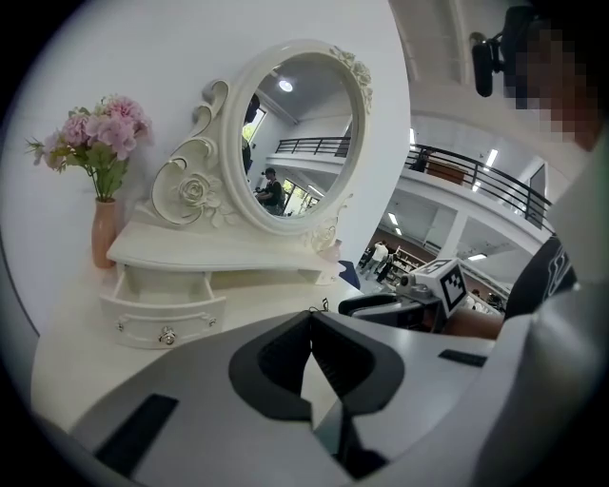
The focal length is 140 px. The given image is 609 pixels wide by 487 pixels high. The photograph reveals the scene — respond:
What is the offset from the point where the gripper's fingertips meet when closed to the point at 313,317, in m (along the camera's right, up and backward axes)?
(-0.003, -0.001, 0.012)

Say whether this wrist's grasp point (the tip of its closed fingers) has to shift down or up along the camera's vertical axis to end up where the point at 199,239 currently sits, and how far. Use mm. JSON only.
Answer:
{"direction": "up", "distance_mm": 63}

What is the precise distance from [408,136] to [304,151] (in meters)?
4.460

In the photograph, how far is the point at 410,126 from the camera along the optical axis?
89.5 cm

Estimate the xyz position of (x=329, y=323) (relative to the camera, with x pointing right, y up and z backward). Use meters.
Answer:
(0.015, -0.052, -0.085)

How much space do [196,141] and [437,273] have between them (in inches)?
18.31

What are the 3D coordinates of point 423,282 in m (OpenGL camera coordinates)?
(0.182, -0.060, -0.183)

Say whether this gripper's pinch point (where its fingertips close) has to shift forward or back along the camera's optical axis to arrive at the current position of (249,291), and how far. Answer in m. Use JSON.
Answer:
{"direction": "forward", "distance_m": 0.240}

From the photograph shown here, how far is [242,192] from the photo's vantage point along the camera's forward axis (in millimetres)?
312

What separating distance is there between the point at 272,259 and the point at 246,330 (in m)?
0.309

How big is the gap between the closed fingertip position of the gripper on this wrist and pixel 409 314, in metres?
0.147

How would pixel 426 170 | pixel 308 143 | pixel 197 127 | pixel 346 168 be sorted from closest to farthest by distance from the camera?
pixel 197 127 → pixel 346 168 → pixel 426 170 → pixel 308 143

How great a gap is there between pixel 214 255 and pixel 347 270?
0.951 meters

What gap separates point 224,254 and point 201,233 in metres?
0.092

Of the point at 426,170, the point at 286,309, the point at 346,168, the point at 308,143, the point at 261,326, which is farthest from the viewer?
the point at 308,143

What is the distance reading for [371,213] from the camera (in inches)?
37.88

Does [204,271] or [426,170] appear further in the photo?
[426,170]

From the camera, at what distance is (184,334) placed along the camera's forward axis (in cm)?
13.9

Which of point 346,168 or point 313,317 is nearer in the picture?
point 313,317

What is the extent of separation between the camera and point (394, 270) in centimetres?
476.1

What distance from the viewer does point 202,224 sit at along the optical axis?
291mm

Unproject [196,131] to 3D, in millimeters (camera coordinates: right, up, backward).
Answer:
(-213, 218, -196)

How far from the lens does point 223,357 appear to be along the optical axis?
0.154 ft

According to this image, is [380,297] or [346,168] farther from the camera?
[346,168]

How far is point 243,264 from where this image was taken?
0.282 m

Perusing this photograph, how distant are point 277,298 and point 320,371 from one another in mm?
217

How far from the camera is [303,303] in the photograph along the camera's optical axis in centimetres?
40.8
